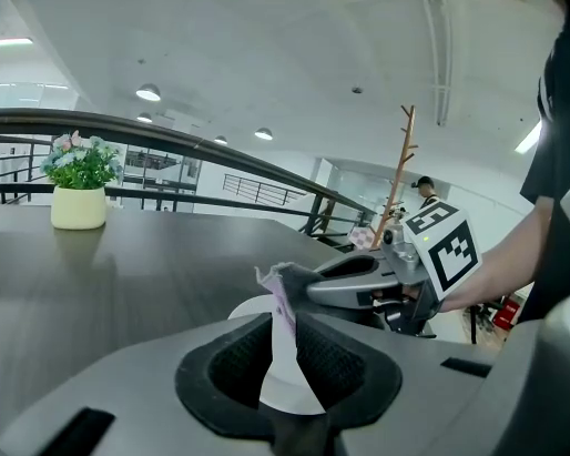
**Could you work out the distance between the spot at pixel (226, 159) and the spot at pixel (219, 223) in m? Roughly is fine.**
about 0.3 metres

**Is the spot at pixel (226, 159) or is the spot at pixel (156, 188) the farther one from the camera?**
the spot at pixel (156, 188)

**How far is the spot at pixel (219, 223) from where the picture was taken in m? Roughly is fine.**
about 0.5 metres

**The spot at pixel (372, 122) is how far from the camera in m? Roughly is fine.**
about 3.4 metres

